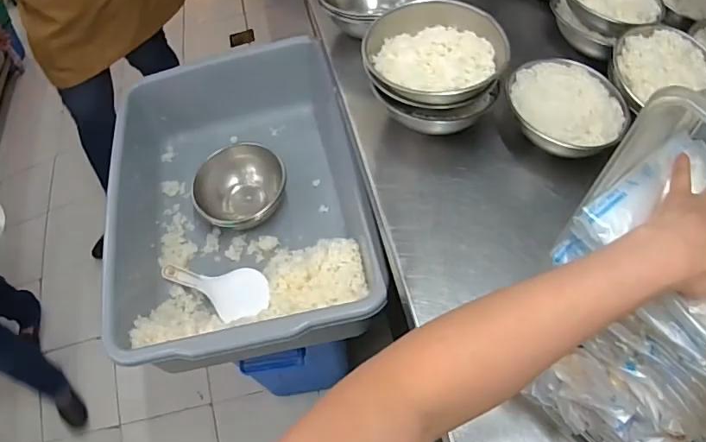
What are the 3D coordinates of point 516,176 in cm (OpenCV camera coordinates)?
(21.1, -6.2, 67.3)

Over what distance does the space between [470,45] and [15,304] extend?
5.042 feet

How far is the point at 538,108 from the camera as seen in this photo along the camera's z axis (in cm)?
66.2

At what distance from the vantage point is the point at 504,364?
0.293 m

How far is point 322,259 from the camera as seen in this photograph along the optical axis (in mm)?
811

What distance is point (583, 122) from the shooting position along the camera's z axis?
25.07 inches

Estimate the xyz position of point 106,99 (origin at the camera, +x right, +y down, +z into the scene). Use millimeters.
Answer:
(-694, -374, 1376)

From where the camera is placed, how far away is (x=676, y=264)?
0.309m

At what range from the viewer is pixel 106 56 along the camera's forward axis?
1.307 metres

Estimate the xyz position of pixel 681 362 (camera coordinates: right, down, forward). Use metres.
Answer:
(0.255, 0.098, 0.344)

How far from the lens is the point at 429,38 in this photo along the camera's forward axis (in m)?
0.655

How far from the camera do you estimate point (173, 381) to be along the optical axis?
139.0 cm

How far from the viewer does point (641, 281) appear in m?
0.304
